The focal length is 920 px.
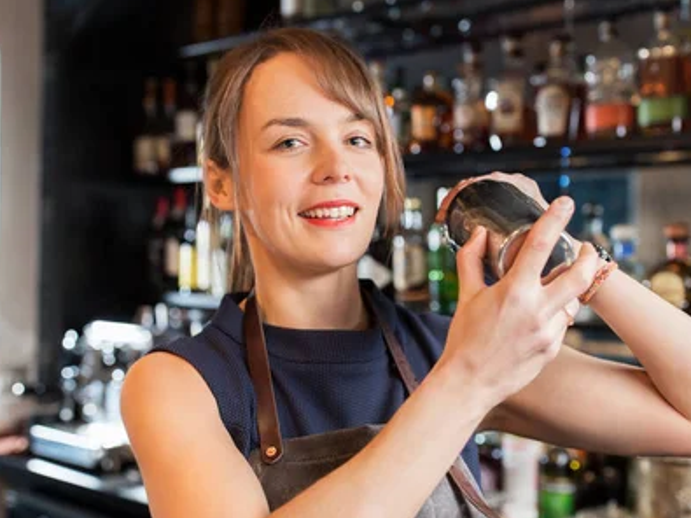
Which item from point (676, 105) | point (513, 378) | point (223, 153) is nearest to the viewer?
point (513, 378)

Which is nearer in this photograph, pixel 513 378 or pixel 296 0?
pixel 513 378

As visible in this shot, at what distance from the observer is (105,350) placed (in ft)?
9.95

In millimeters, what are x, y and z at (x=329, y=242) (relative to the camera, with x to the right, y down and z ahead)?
(-16, -17, 933)

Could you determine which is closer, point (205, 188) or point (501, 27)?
point (205, 188)

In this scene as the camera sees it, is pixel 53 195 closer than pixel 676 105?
No

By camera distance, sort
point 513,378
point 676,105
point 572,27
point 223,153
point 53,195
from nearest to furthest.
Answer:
point 513,378, point 223,153, point 676,105, point 572,27, point 53,195

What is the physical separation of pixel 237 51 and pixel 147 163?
2.22m

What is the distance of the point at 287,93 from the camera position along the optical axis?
971mm

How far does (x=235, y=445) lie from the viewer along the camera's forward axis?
0.91 metres

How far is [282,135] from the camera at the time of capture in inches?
37.6

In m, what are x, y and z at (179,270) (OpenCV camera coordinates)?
(-0.57, 0.04, 3.13)

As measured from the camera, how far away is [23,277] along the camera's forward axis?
3.10 metres

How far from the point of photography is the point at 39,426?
9.54 ft

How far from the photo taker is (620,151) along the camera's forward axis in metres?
2.01

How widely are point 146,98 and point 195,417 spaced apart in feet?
8.52

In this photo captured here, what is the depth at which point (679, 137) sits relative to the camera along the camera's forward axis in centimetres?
190

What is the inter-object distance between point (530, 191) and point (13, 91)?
8.32 feet

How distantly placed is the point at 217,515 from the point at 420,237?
1.76m

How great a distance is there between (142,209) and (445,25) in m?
1.37

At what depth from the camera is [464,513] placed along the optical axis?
39.4 inches

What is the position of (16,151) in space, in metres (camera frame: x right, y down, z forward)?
(-1.10, -0.36, 3.06)

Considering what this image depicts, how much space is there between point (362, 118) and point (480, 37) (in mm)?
1783
